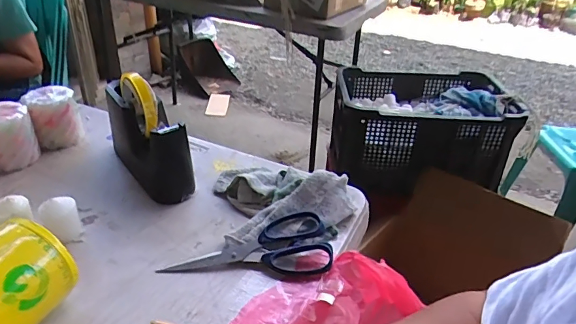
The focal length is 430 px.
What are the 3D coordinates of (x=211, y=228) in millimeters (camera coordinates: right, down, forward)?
(-92, 80, 517)

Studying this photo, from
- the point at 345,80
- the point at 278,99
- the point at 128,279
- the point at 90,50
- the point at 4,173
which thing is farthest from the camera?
the point at 278,99

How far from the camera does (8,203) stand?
46.8 cm

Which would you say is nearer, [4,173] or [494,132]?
[4,173]

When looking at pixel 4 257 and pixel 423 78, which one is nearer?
pixel 4 257

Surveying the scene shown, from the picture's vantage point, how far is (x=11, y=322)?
1.109 feet

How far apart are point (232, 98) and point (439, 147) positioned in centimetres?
171.1

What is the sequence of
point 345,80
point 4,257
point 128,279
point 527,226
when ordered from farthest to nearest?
point 345,80
point 527,226
point 128,279
point 4,257

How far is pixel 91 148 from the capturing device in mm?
664

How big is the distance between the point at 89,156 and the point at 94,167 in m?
0.04

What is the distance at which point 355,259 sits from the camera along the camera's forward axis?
0.46 m

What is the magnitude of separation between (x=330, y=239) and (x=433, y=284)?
2.788 ft

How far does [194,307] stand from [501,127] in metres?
1.07

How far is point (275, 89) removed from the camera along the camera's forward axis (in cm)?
288.7

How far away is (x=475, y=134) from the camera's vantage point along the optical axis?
3.990 ft

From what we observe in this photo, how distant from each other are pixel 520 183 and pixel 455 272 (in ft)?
3.66

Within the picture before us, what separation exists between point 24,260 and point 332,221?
31.3 centimetres

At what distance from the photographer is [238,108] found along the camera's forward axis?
2.64 metres

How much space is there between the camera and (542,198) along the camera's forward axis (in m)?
2.03

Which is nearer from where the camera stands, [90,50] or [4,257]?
[4,257]

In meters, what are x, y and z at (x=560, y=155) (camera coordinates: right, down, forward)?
(0.889, -0.022, 1.402)

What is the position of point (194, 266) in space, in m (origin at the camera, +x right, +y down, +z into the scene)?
(-0.100, 0.112, 0.458)

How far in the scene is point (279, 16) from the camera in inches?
58.62
